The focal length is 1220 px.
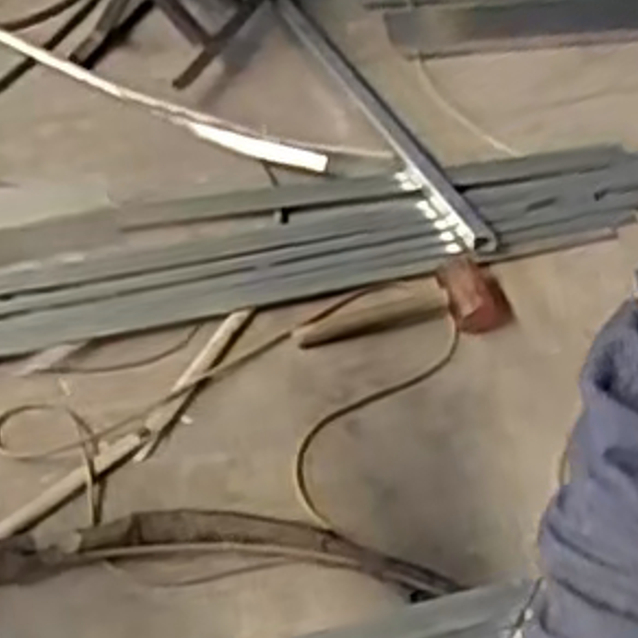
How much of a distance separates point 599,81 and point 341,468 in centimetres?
86.8

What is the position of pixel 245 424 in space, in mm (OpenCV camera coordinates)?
(-97, 141, 1609)

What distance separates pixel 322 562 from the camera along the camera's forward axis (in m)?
1.469

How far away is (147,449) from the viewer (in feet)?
5.157

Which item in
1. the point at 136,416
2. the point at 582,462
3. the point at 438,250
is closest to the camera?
the point at 582,462

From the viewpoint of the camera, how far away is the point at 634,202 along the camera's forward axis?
1.842 m

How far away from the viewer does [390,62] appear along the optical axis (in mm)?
2025

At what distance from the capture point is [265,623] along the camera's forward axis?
143.4cm

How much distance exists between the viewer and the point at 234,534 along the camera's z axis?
1493mm

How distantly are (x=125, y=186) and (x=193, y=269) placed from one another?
0.176 meters

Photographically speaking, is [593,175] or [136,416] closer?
[136,416]

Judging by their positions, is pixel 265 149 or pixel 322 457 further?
pixel 265 149

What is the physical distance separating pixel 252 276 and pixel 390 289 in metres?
0.195

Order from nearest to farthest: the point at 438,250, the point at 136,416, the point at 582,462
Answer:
the point at 582,462, the point at 136,416, the point at 438,250

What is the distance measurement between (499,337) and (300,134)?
18.66 inches

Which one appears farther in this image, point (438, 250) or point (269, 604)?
point (438, 250)

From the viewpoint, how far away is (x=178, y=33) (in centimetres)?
199.5

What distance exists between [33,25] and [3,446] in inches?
33.25

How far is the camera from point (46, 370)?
164.3 cm

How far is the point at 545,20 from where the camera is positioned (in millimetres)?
2133

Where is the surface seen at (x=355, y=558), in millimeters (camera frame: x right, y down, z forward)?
(44, 293, 1473)

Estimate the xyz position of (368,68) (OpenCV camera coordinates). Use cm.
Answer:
(7.9, -40.2, 201.8)

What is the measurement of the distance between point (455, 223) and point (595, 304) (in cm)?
23.2
